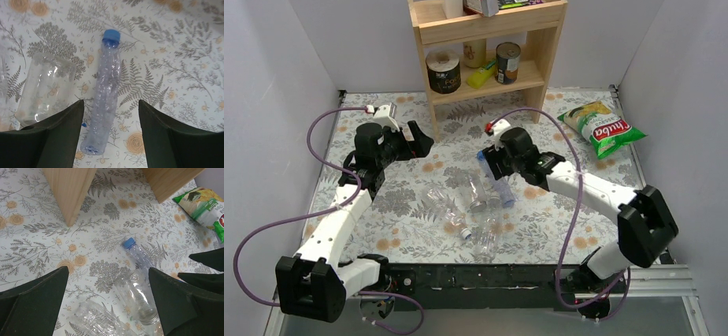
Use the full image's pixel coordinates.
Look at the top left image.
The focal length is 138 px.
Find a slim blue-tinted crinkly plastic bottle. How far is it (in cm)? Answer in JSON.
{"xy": [105, 91], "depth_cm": 27.6}
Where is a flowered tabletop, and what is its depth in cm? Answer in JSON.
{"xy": [182, 70], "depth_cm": 29.0}
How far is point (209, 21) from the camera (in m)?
0.30
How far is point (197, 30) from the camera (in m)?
0.29
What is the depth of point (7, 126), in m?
0.26
